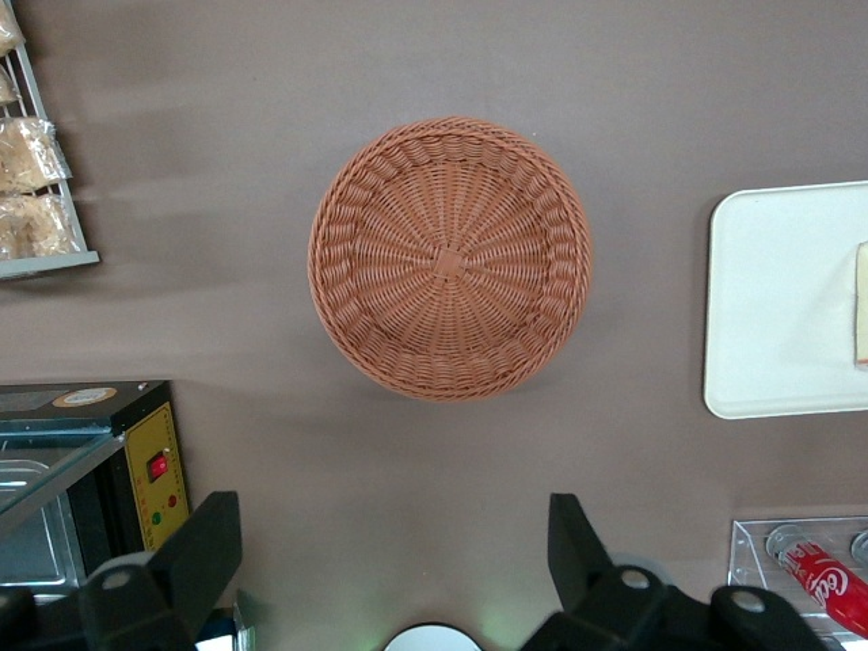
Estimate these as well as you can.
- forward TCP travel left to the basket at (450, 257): 435mm
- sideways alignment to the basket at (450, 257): right by 29mm
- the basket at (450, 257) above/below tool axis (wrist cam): up by 65mm
